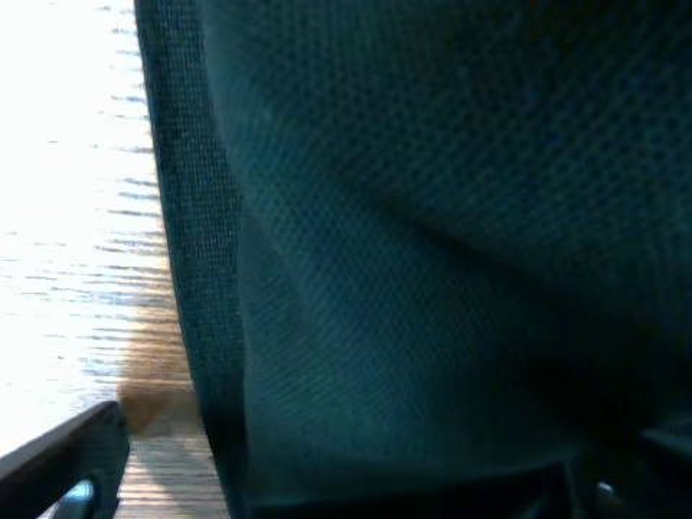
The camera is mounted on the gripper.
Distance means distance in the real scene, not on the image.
The estimated distance from the spot at (123, 361) to the spot at (9, 178) is 4.0 centimeters.
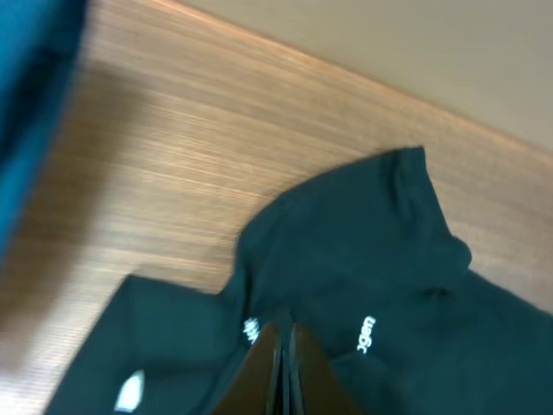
The estimated distance from the spot at (103, 73) to the spot at (197, 185) is 12.4 centimeters.
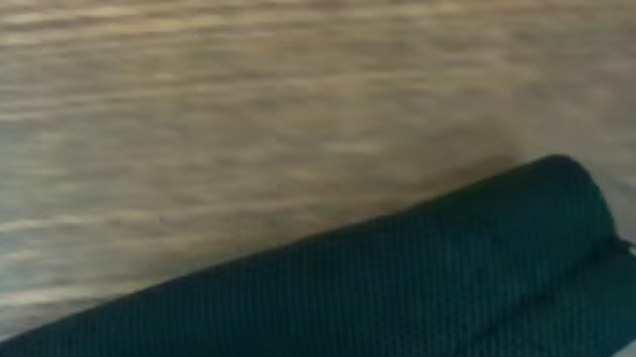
The estimated distance from the spot at (245, 294) to the spot at (138, 74) is 3.3 centimeters.
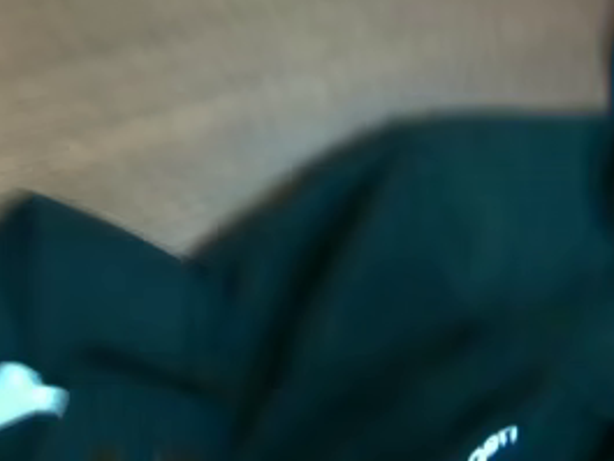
The estimated distance from the spot at (420, 96) to the spot at (295, 443) is 16.5 centimeters.
